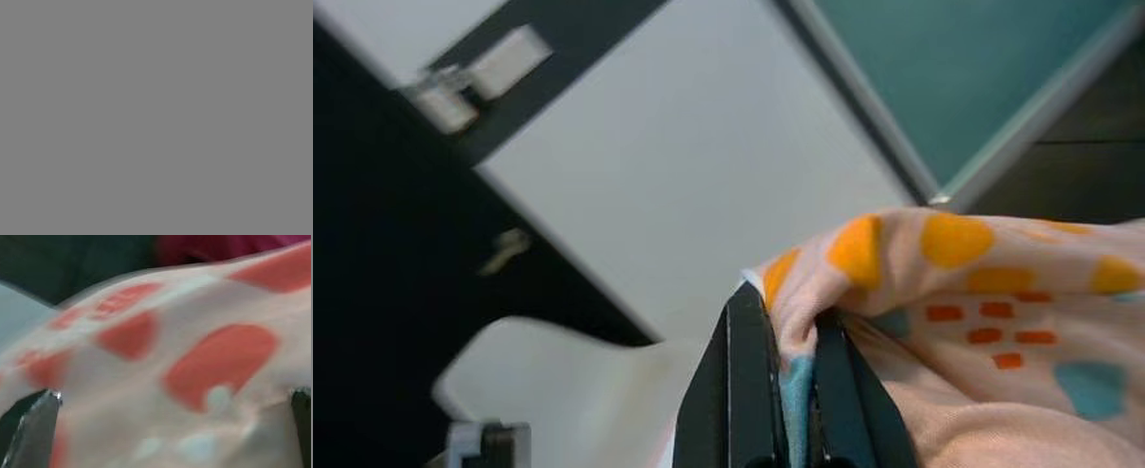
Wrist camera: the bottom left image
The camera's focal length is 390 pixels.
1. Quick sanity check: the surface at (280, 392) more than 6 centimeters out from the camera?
yes
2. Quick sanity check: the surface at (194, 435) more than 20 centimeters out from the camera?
no
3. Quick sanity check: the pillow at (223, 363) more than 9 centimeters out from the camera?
yes
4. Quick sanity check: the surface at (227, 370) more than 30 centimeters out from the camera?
no
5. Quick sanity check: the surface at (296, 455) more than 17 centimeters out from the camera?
no
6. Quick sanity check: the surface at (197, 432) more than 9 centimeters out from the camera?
yes
